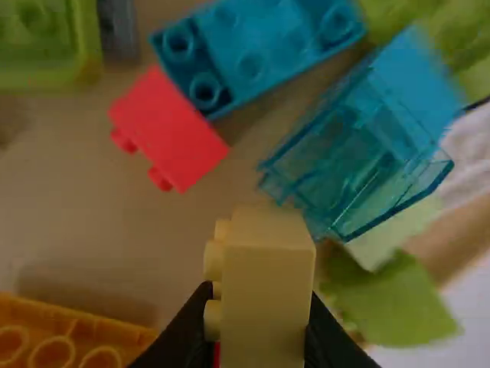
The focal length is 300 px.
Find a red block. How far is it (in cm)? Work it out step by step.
Position in the image: (172, 126)
Edge pixels: (126, 93), (202, 177)
Apparent span = √((202 − 126)² + (177 − 93)²) = 113 px
Actual span ≈ 2.8 cm
Depth = focal length × actual span / apparent span = 300 × 2.8 / 113 = 7.4 cm
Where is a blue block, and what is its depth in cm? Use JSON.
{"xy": [257, 54], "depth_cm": 8.5}
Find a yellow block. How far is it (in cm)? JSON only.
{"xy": [268, 284], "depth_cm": 6.1}
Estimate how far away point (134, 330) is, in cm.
10.9
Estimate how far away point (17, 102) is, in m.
0.102
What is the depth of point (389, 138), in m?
0.082
